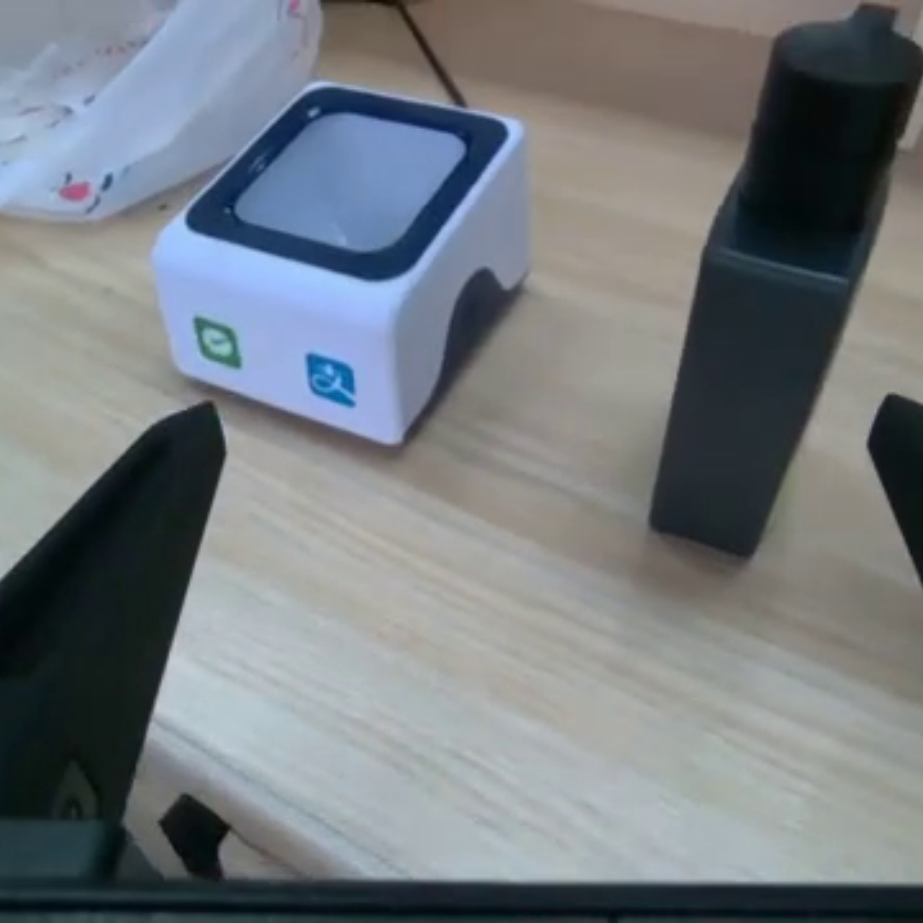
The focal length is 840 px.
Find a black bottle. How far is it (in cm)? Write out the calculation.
Position in the image: (798, 216)
Edge pixels: (705, 246), (851, 295)
Span in pixels = sqrt((851 - 705)^2 + (295 - 246)^2) = 154 px
True span ≈ 3.4 cm
Distance = focal length * true span / span in pixels = 840 * 3.4 / 154 = 18.5 cm
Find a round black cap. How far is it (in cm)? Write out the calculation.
Position in the image: (844, 65)
Edge pixels: (763, 93), (896, 138)
Span in pixels = sqrt((896 - 763)^2 + (138 - 93)^2) = 140 px
True span ≈ 3.0 cm
Distance = focal length * true span / span in pixels = 840 * 3.0 / 140 = 18.0 cm
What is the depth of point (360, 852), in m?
0.21
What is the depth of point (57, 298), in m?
0.36
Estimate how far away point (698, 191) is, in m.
0.40
